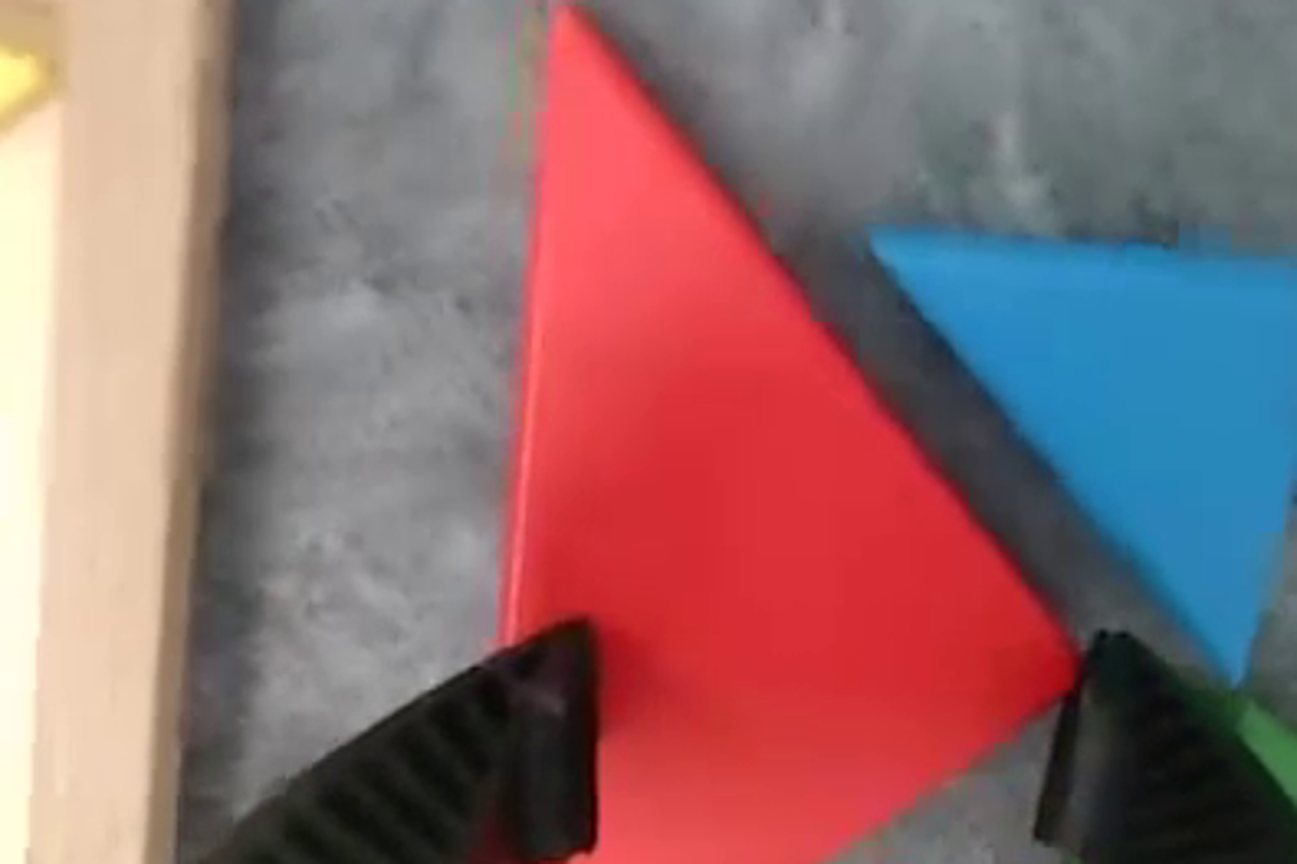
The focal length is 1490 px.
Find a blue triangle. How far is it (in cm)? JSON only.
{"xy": [1131, 395], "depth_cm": 11.2}
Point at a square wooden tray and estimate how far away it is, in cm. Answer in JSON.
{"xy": [129, 297], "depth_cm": 10.9}
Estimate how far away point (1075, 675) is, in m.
0.120
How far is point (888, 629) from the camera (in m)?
0.120
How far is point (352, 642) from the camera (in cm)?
12.7
